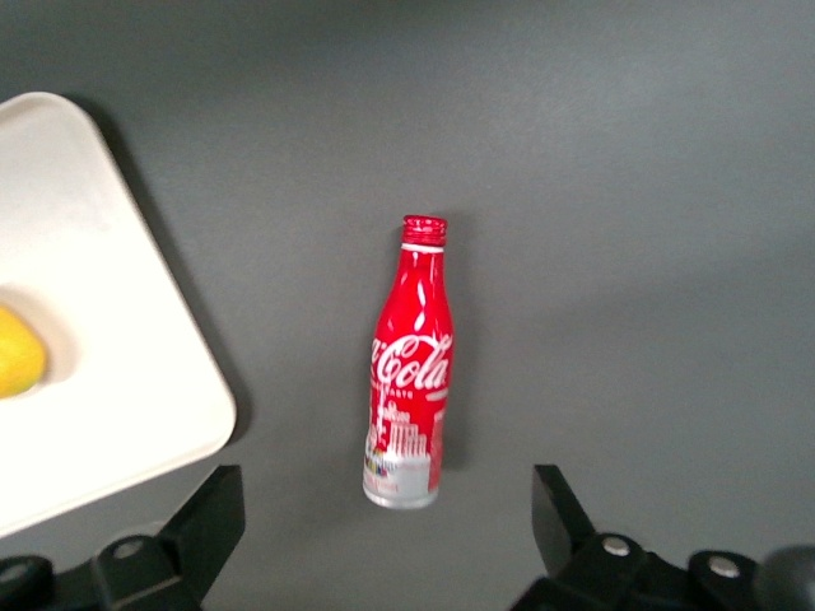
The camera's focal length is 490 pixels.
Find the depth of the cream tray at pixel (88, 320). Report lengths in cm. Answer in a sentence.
Relative to the camera, the cream tray at pixel (88, 320) sits at a depth of 34.5 cm.

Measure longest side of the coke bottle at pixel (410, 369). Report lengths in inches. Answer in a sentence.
The span of the coke bottle at pixel (410, 369) along its longest direction is 7.4 in.

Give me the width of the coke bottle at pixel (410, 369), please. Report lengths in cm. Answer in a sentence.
The width across the coke bottle at pixel (410, 369) works out to 5.1 cm.

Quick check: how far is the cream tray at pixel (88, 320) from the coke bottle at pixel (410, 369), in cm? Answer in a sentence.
The distance separating the cream tray at pixel (88, 320) and the coke bottle at pixel (410, 369) is roughly 23.5 cm.

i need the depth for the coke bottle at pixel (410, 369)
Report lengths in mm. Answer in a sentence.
The coke bottle at pixel (410, 369) sits 299 mm from the camera.

